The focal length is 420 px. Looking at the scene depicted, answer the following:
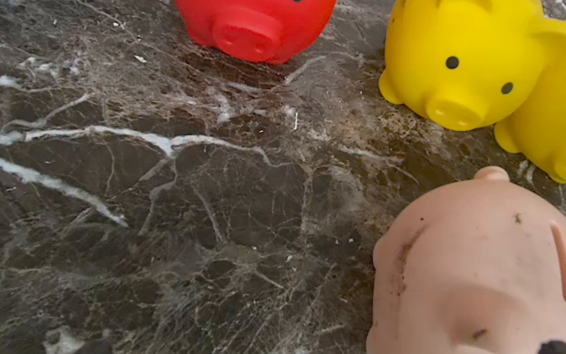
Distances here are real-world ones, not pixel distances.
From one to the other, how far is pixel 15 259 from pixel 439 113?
23.5 cm

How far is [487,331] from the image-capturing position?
150 millimetres

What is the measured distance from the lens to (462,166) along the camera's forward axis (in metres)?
0.300

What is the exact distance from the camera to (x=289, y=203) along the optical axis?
257mm

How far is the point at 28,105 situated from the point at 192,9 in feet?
0.332

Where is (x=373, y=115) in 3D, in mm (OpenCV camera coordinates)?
(66, -42, 296)

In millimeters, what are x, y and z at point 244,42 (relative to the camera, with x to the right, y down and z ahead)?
(-20, -69, 227)

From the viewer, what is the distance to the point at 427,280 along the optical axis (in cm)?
17.5

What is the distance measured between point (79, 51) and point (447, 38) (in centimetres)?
21.8

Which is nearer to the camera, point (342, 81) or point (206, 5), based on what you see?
point (206, 5)

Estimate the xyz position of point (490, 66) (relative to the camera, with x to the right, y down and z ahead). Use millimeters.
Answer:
(120, -59, 227)

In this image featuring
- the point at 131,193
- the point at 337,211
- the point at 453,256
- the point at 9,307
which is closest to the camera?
the point at 453,256

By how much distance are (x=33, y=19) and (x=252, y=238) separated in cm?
18.0

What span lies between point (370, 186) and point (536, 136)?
0.118 metres

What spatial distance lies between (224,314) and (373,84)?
18.1cm

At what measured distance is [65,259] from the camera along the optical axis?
0.219 meters

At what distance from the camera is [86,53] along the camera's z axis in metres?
0.260

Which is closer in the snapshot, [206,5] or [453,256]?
[453,256]

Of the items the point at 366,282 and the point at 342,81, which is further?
the point at 342,81

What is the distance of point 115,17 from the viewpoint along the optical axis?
0.272 metres

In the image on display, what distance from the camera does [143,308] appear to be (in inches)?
8.63

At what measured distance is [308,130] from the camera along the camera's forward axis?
27.8 cm

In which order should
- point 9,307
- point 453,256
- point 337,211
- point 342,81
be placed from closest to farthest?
point 453,256 < point 9,307 < point 337,211 < point 342,81
